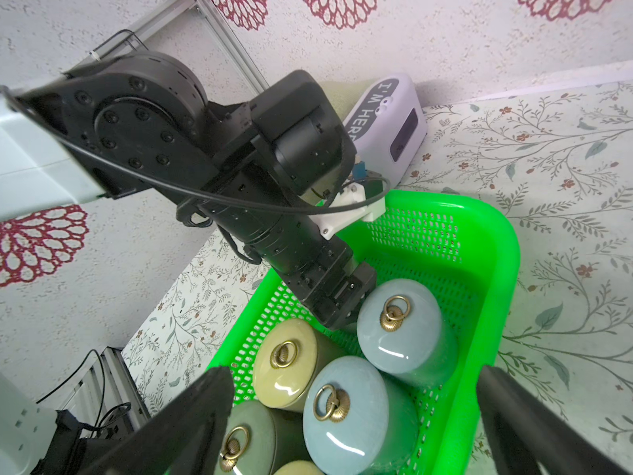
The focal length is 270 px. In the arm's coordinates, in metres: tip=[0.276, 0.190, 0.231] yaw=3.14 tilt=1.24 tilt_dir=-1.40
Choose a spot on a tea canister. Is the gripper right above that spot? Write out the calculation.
Tea canister: at (406, 339)
Going straight down, the gripper lands at: (443, 435)
Gap right in the image ≈ -0.015 m
Gap up in the image ≈ 0.062 m
Image right, in the arm's axes = (cos(yaw), sin(yaw)) = (cos(3.14), sin(3.14)) = (-1.000, 0.002)
Image up, in the arm's axes = (-sin(yaw), cos(yaw)) = (-0.002, -1.000)
Move = gap right × image right + gap up × image up = -0.015 × (-1.000, 0.002) + 0.062 × (-0.002, -1.000) = (0.015, -0.062) m
Target = tip + move = (0.276, 0.190) + (0.015, -0.062) = (0.291, 0.128) m
Length of the move = √(0.015² + (-0.062)²) = 0.064 m
Lined up (within 0.02 m)? 0.064 ≥ 0.02, so no
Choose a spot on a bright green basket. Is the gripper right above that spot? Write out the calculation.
Bright green basket: at (443, 241)
Going straight down, the gripper lands at: (443, 435)
Gap right in the image ≈ 0.030 m
Gap up in the image ≈ 0.181 m
Image right, in the arm's axes = (cos(yaw), sin(yaw)) = (cos(3.14), sin(3.14)) = (-1.000, 0.002)
Image up, in the arm's axes = (-sin(yaw), cos(yaw)) = (-0.002, -1.000)
Move = gap right × image right + gap up × image up = 0.030 × (-1.000, 0.002) + 0.181 × (-0.002, -1.000) = (-0.030, -0.181) m
Target = tip + move = (0.276, 0.190) + (-0.030, -0.181) = (0.246, 0.009) m
Length of the move = √((-0.030)² + (-0.181)²) = 0.183 m
Lined up (within 0.02 m)? 0.183 ≥ 0.02, so no
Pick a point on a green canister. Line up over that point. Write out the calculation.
Green canister: at (264, 442)
Going straight down, the gripper lands at: (443, 435)
Gap right in the image ≈ -0.156 m
Gap up in the image ≈ 0.003 m
Image right, in the arm's axes = (cos(yaw), sin(yaw)) = (cos(3.14), sin(3.14)) = (-1.000, 0.002)
Image up, in the arm's axes = (-sin(yaw), cos(yaw)) = (-0.002, -1.000)
Move = gap right × image right + gap up × image up = -0.156 × (-1.000, 0.002) + 0.003 × (-0.002, -1.000) = (0.156, -0.003) m
Target = tip + move = (0.276, 0.190) + (0.156, -0.003) = (0.432, 0.187) m
Length of the move = √(0.156² + (-0.003)²) = 0.156 m
Already lined up (within 0.02 m)? 0.156 ≥ 0.02, so no
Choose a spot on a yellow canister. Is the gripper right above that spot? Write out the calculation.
Yellow canister: at (295, 352)
Going straight down, the gripper lands at: (443, 435)
Gap right in the image ≈ -0.126 m
Gap up in the image ≈ 0.068 m
Image right, in the arm's axes = (cos(yaw), sin(yaw)) = (cos(3.14), sin(3.14)) = (-1.000, 0.002)
Image up, in the arm's axes = (-sin(yaw), cos(yaw)) = (-0.002, -1.000)
Move = gap right × image right + gap up × image up = -0.126 × (-1.000, 0.002) + 0.068 × (-0.002, -1.000) = (0.126, -0.068) m
Target = tip + move = (0.276, 0.190) + (0.126, -0.068) = (0.402, 0.122) m
Length of the move = √(0.126² + (-0.068)²) = 0.143 m
Lined up (within 0.02 m)? 0.143 ≥ 0.02, so no
